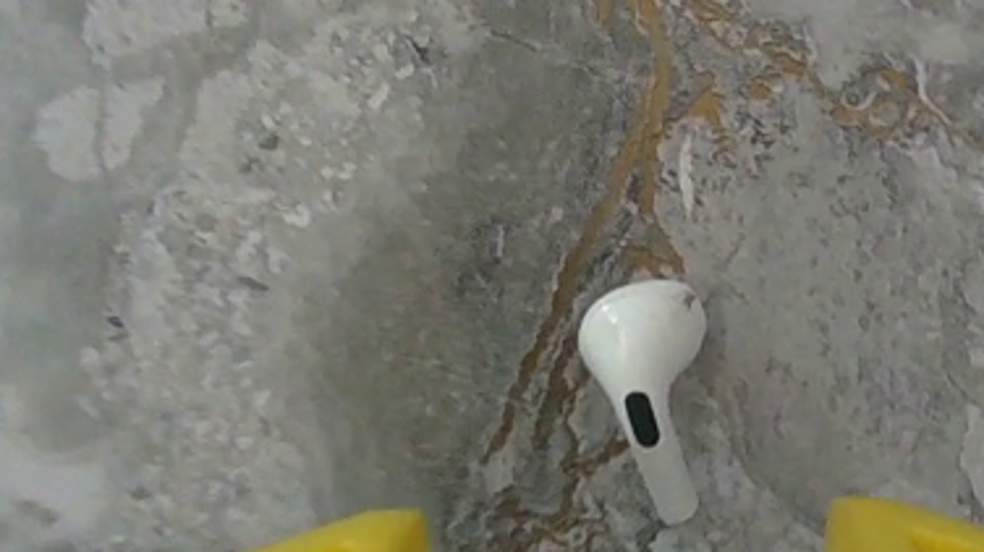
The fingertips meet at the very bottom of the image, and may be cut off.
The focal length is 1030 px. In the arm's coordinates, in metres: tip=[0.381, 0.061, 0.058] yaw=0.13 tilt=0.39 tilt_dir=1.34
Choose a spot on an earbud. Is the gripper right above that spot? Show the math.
Earbud: pixel (642, 330)
Where the gripper would land: (579, 402)
Gap right in the image ≈ 0.007 m
Gap up in the image ≈ 0.012 m
Image right, in the arm's axes = (cos(yaw), sin(yaw)) = (cos(0.13), sin(0.13)) = (0.992, 0.130)
Image up, in the arm's axes = (-sin(yaw), cos(yaw)) = (-0.130, 0.992)
Move = gap right * image right + gap up * image up = 0.007 * (0.992, 0.130) + 0.012 * (-0.130, 0.992) = (0.005, 0.013) m
Goal = tip + move = (0.381, 0.061) + (0.005, 0.013) = (0.386, 0.074) m
Distance to move = sqrt(0.005^2 + 0.013^2) = 0.014 m
Lined up (within 0.02 m)? 0.014 < 0.02, so yes
